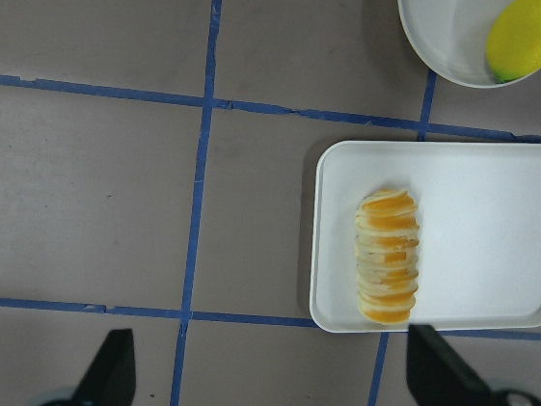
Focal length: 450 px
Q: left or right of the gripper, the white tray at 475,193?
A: right
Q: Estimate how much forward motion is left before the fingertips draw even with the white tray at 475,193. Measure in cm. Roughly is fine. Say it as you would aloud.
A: thirty-five centimetres
